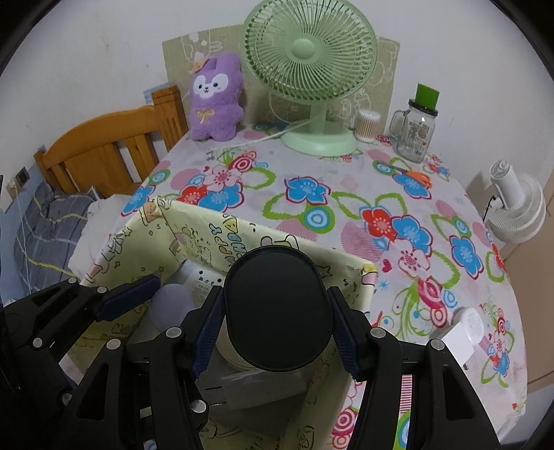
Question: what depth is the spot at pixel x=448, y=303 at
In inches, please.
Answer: Around 7.6 in.

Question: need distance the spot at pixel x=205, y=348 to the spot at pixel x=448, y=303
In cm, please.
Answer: Roughly 27.5 cm in a straight line.

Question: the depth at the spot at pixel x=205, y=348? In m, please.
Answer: Roughly 0.079 m.

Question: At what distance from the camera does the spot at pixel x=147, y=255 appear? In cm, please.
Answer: Approximately 17.7 cm.

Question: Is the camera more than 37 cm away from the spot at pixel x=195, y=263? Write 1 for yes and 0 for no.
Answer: 0

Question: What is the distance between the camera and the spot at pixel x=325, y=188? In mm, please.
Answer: It's about 328 mm away.

